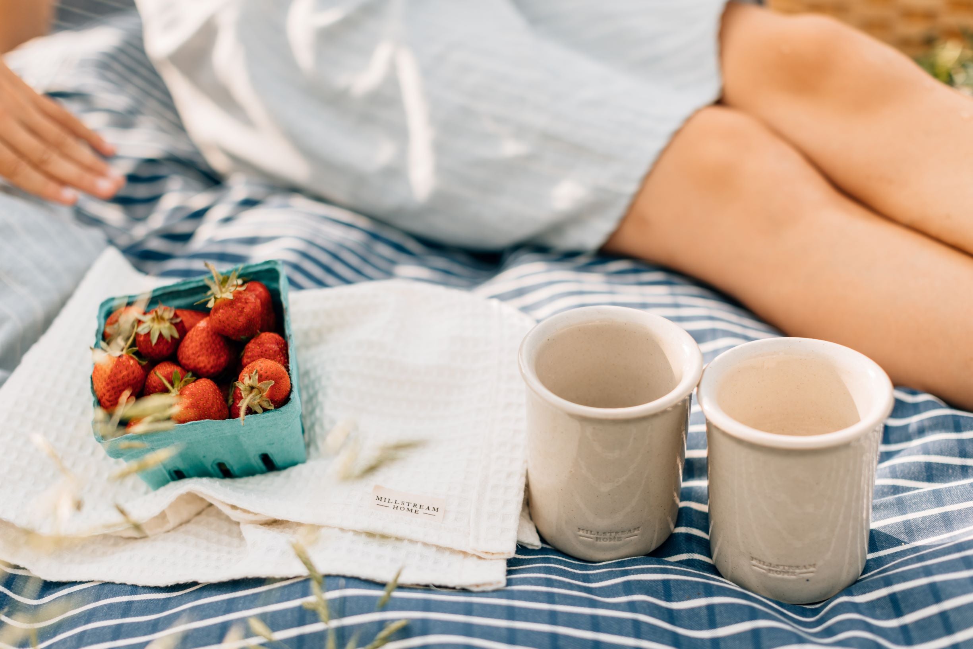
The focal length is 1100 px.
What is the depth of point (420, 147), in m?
0.729
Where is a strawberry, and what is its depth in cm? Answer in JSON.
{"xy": [233, 306], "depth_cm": 55.5}
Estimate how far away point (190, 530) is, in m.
0.548
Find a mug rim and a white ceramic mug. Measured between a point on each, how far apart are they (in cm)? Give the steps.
Mug rim: at (793, 440), depth: about 44.5 cm
White ceramic mug: at (792, 463), depth: about 45.2 cm
Gap across the image: about 1.0 cm
Depth gap = 45.2 - 44.5 = 0.7 cm
Distance = sqrt(gap across the image^2 + depth gap^2) = sqrt(1.0^2 + 0.7^2) = 1.2 cm
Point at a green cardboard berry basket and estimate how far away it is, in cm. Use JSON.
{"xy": [228, 434], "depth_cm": 52.9}
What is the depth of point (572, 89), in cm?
70.2
